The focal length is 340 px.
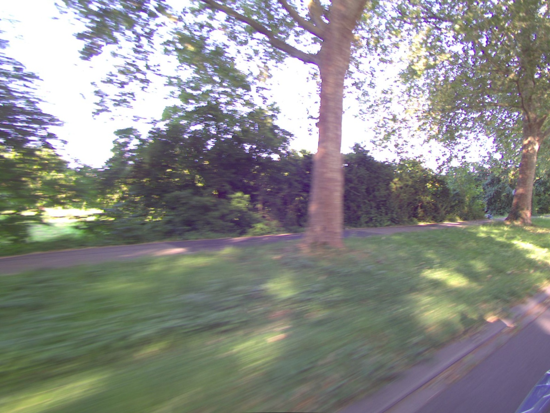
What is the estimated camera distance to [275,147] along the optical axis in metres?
14.7

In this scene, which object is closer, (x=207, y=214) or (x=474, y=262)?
(x=474, y=262)

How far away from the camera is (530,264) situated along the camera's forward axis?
7449mm

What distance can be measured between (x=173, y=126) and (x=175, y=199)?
318cm

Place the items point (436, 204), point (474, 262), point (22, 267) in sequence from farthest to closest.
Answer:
point (436, 204)
point (474, 262)
point (22, 267)

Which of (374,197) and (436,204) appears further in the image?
(436,204)

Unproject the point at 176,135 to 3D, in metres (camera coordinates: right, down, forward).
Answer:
(-4.08, -2.86, 14.28)

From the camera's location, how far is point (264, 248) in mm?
7921

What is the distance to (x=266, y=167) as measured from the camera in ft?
49.4

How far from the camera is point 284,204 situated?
54.3 ft

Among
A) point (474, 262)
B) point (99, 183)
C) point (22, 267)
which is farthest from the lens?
point (99, 183)

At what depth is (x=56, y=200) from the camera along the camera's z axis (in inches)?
418

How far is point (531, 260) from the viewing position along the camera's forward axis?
774 cm

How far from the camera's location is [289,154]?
17.5m

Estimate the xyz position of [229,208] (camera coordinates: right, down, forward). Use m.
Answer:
(-1.73, 0.06, 12.96)

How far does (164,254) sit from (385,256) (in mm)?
4911

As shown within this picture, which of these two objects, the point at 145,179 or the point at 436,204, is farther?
the point at 436,204

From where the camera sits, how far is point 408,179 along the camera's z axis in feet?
68.9

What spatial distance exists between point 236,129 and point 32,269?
401 inches

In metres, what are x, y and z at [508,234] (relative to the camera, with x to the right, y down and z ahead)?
(8.78, 1.03, 12.62)

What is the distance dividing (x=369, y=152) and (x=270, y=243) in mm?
11845

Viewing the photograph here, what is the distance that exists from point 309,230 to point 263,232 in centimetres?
527

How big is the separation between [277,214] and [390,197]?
8234 mm
